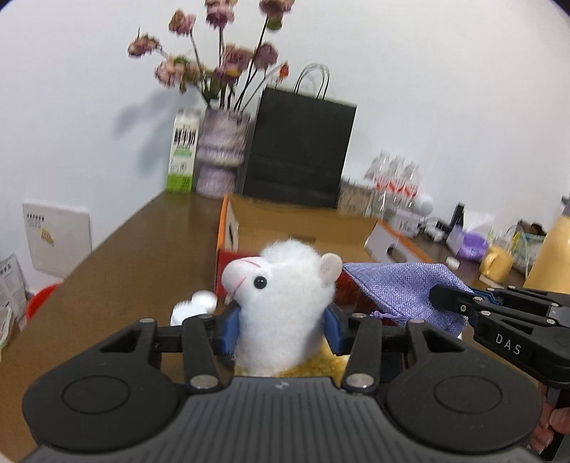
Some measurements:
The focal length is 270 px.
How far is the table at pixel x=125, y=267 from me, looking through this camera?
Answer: 0.33 m.
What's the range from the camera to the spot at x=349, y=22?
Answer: 0.62 m.
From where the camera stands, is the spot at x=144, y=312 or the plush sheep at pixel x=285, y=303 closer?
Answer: The plush sheep at pixel x=285, y=303.
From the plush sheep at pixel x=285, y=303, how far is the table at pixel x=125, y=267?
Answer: 0.30 m.
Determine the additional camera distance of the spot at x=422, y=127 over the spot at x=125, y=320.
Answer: 0.53 m.
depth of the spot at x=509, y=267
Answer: 0.54 m.
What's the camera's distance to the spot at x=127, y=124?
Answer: 0.70 m.
